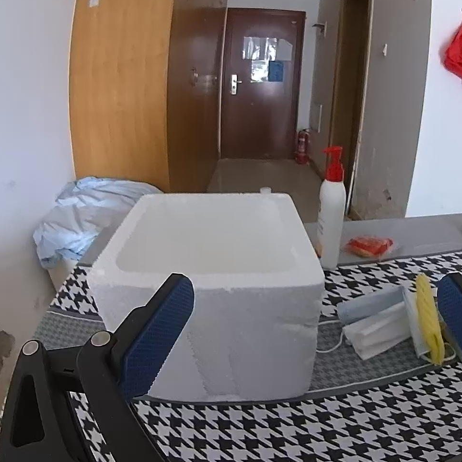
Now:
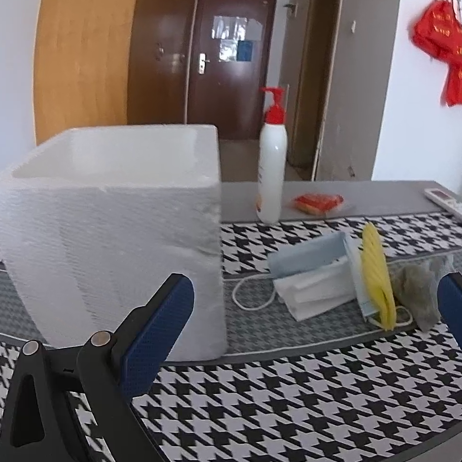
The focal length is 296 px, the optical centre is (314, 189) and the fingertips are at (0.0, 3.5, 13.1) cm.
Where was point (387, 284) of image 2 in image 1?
[437, 327]
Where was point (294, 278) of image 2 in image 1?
[359, 324]
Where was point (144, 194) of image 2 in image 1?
[266, 292]
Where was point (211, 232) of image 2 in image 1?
[315, 311]
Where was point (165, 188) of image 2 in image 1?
[285, 287]
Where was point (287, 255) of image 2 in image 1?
[354, 306]
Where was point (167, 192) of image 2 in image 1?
[286, 290]
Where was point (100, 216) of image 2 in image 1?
[224, 309]
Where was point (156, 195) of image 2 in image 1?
[277, 292]
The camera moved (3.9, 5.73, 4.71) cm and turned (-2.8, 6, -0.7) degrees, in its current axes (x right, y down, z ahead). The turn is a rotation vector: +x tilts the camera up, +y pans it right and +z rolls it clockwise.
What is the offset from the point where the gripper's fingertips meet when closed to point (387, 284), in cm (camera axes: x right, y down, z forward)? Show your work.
Same point in image 1: (437, 327)
Lens distortion: too large to triangulate
Estimated depth ≈ 25.9 cm
Right of the camera ≈ 6.8 cm
Down from the camera ≈ 8.8 cm
From the fingertips = (right, down, depth) - fingertips = (6.8, 8.8, 25.9) - (0.0, 3.5, 13.1) = (6.8, 5.3, 12.8) cm
Between the fingers? no
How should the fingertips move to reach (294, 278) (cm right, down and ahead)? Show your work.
Same point in image 1: (359, 324)
Lens distortion: too large to triangulate
Estimated depth ≈ 29.1 cm
Right of the camera ≈ -2.1 cm
Down from the camera ≈ 9.0 cm
From the fingertips = (right, down, depth) - fingertips = (-2.1, 9.0, 29.1) - (0.0, 3.5, 13.1) = (-2.1, 5.5, 16.0) cm
Between the fingers? no
